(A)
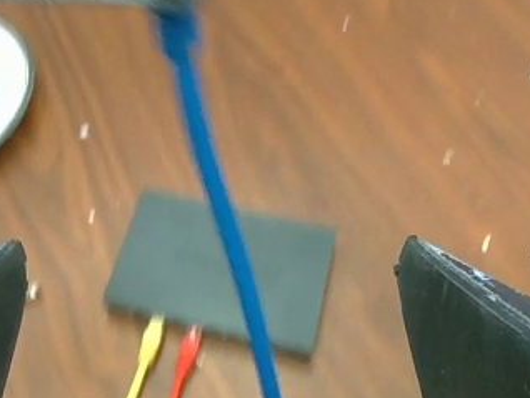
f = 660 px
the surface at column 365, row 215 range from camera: 55.1 centimetres
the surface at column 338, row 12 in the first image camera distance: 66.3 centimetres
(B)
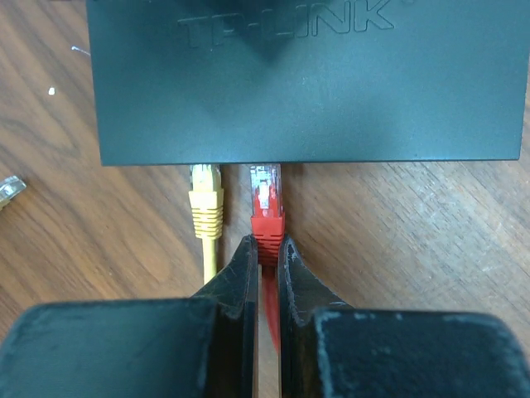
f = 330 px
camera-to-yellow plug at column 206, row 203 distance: 14.1 centimetres
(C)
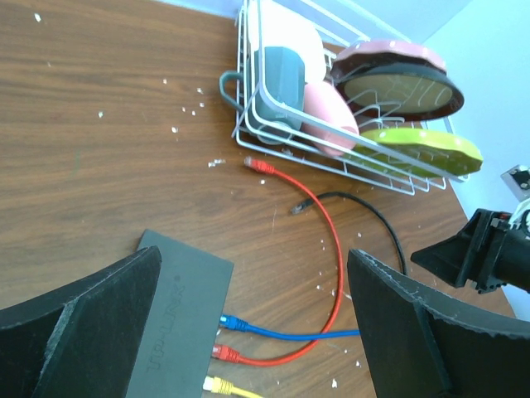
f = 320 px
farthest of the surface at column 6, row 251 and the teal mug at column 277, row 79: the teal mug at column 277, row 79
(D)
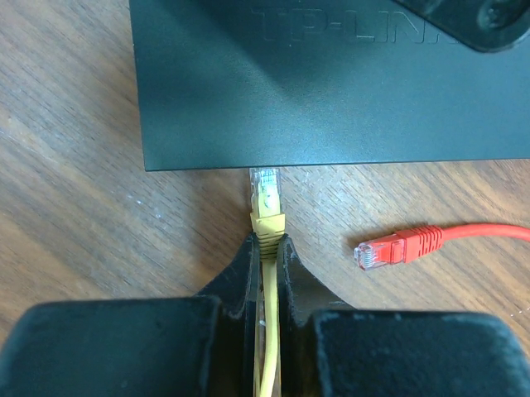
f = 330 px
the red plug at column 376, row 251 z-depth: 14.8 centimetres
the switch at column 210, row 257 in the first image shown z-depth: 50.3 centimetres
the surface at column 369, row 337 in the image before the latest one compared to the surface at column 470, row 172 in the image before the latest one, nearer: the surface at column 369, row 337 in the image before the latest one
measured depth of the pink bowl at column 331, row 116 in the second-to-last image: 42.6 centimetres
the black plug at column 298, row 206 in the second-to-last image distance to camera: 45.9 centimetres
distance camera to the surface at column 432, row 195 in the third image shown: 68.1 centimetres
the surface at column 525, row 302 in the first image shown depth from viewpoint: 10.9 centimetres
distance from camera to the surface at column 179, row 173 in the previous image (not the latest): 38.6 centimetres
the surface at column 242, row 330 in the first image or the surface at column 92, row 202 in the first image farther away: the surface at column 92, row 202 in the first image
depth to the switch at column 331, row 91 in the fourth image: 11.8 centimetres
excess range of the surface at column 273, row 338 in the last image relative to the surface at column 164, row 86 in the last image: 3.9 centimetres
